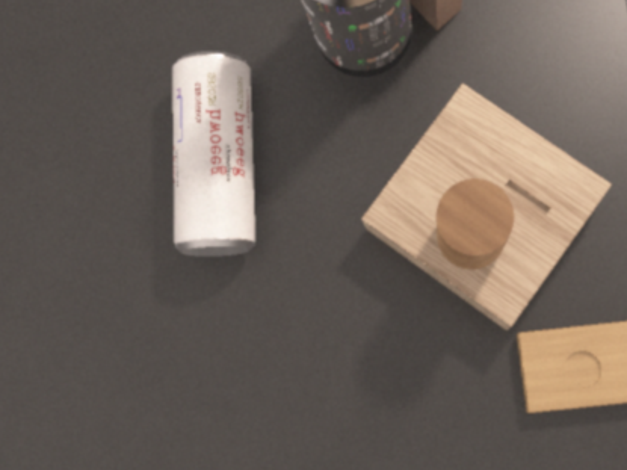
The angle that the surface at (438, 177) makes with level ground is 0°.
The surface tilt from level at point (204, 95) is 3°.
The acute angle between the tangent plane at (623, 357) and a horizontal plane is 0°.
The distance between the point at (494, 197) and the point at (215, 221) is 187 mm.
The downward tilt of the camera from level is 78°.
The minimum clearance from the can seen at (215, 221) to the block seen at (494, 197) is 74 mm.
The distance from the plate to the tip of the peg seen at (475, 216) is 70 mm.
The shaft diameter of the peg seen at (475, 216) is 45 mm.
